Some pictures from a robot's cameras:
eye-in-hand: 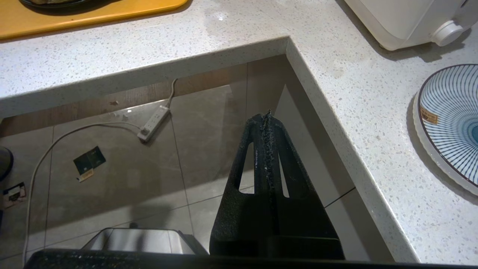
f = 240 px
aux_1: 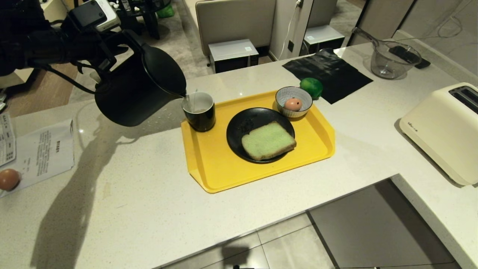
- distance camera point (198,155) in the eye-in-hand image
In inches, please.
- Estimated at 45.2 inches.
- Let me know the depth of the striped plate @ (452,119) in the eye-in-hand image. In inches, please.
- 9.9 inches.
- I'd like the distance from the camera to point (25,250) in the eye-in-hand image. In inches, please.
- Close to 36.7 inches.
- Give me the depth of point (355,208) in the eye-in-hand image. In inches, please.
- The depth is 12.2 inches.
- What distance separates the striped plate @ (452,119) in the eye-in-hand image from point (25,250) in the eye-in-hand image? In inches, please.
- ~53.4 inches
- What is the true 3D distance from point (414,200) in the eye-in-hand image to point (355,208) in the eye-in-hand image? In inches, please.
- They're about 3.7 inches apart.
